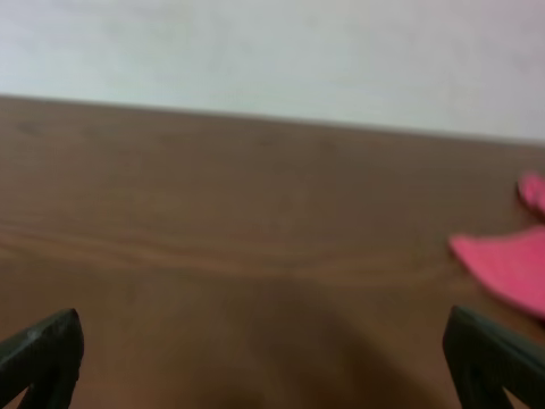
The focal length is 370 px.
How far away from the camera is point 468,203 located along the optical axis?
44.5 cm

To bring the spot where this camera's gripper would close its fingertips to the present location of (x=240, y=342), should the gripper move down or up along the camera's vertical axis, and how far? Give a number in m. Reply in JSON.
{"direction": "down", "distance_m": 0.063}

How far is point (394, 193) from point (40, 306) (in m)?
0.375

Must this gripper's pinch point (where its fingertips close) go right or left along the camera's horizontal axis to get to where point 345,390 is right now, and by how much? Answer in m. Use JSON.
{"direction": "right", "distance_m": 0.051}

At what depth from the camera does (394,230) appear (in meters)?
0.387

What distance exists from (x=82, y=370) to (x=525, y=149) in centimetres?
66.8

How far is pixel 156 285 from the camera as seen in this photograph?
0.962ft

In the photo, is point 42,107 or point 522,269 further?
point 42,107

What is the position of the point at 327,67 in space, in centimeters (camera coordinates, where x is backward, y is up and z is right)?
(-55.5, 20.6, 8.2)

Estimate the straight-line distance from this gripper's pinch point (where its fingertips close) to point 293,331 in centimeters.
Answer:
18.8

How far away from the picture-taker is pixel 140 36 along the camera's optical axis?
52.5cm

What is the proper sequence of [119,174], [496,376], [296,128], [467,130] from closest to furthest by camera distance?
[496,376] → [119,174] → [296,128] → [467,130]

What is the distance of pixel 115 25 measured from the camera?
1.691ft

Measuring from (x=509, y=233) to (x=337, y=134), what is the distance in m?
0.266

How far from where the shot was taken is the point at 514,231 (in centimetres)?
40.9

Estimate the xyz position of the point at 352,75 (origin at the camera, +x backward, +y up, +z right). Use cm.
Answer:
(-56.2, 19.6, 12.1)

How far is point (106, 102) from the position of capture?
0.580 meters

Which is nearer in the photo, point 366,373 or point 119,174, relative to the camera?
point 366,373

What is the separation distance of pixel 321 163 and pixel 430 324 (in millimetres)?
255

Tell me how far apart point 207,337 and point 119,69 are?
458 millimetres

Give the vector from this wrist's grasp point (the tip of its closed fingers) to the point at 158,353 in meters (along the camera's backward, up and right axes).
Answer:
(-0.150, -0.066, -0.074)

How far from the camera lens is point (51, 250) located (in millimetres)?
310

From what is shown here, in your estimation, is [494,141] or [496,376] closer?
[496,376]

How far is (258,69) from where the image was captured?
55.5 centimetres

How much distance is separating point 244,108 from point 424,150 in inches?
11.09

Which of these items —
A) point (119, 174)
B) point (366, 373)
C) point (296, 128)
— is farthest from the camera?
point (296, 128)

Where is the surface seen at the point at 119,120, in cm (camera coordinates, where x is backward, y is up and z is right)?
(-53.2, 12.3, -22.5)
